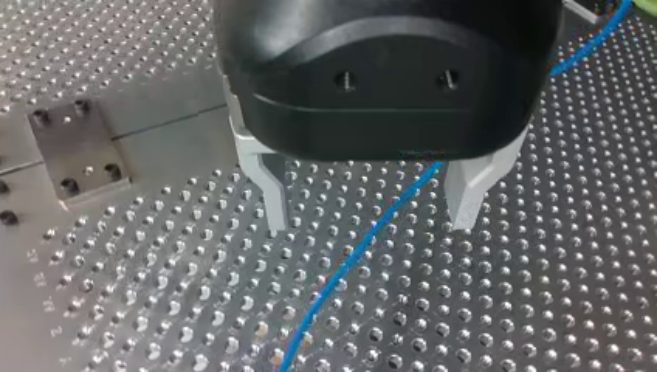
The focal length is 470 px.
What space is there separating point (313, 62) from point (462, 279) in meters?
0.29

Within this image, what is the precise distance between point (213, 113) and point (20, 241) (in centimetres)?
17.3

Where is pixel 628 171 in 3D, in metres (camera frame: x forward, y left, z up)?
(0.422, -0.263, 0.026)

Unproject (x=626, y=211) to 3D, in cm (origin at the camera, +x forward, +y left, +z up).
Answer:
(39.1, -24.2, -0.9)

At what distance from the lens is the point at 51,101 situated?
0.40m

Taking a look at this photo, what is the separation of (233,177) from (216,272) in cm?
8.4

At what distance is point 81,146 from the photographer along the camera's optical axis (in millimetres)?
364

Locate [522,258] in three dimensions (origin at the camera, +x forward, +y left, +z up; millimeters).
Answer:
(352, -141, -43)

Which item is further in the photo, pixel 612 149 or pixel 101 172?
pixel 612 149

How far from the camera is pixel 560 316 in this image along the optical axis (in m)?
0.32

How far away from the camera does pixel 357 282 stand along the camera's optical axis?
32.1 centimetres

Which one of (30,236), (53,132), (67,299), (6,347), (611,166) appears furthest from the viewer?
(611,166)

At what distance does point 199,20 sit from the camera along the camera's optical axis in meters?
0.49

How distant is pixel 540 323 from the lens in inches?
12.51

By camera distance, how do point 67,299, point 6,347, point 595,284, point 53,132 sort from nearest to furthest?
point 6,347, point 67,299, point 595,284, point 53,132

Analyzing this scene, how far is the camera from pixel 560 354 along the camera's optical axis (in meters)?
0.30

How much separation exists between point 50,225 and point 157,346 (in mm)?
121

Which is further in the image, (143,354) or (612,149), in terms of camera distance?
(612,149)

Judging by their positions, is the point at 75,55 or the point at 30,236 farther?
the point at 75,55

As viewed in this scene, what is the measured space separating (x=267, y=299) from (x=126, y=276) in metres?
0.09

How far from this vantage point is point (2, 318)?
28.0cm

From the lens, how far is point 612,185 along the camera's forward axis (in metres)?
0.41

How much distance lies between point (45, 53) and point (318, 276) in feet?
1.10
